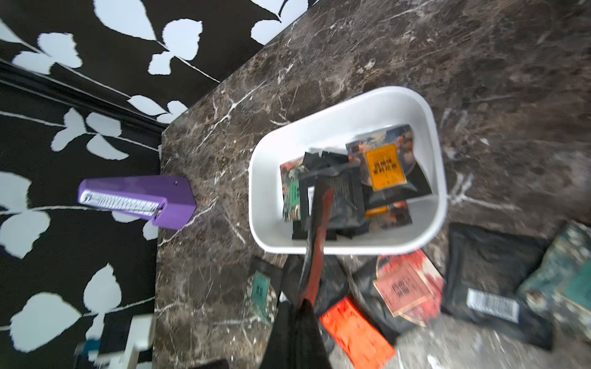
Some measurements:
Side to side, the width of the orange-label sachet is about 3.6 centimeters.
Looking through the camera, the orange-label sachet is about 25.5 centimeters away.
